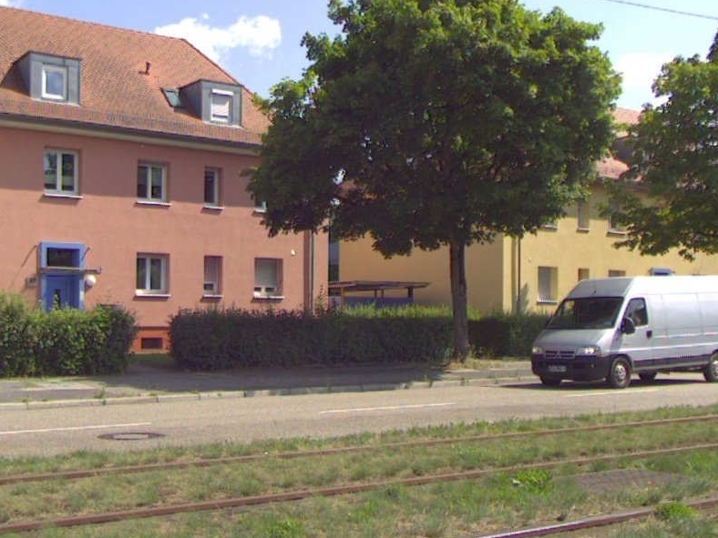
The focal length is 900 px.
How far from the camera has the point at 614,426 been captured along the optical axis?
32.9 ft

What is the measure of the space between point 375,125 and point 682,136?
51.3 feet

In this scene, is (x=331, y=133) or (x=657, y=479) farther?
(x=331, y=133)

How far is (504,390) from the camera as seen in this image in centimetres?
1703

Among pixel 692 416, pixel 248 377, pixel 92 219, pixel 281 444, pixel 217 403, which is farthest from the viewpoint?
pixel 92 219

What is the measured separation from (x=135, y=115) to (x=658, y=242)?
2010cm

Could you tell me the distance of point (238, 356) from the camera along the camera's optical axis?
22.9 meters

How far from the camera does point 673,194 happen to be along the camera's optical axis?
35.2 m

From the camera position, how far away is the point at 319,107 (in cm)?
2163

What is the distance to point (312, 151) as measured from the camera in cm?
2419

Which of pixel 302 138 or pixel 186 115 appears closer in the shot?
pixel 302 138

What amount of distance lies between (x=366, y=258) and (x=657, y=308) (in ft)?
65.7

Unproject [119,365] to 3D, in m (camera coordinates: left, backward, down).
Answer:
(5.52, -20.12, 2.15)

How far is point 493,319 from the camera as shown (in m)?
29.6

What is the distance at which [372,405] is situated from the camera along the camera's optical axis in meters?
13.9

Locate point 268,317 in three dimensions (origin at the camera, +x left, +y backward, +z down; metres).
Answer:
(2.39, -23.21, 1.21)

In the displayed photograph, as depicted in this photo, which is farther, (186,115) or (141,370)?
(186,115)

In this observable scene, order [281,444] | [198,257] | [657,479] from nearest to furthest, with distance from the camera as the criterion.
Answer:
[657,479], [281,444], [198,257]

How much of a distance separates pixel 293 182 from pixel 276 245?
9.24 m

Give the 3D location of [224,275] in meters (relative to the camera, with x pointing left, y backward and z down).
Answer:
(4.59, -30.13, 0.19)

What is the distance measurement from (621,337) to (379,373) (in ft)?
17.4

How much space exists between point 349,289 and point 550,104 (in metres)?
12.5

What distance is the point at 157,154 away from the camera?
94.6 ft
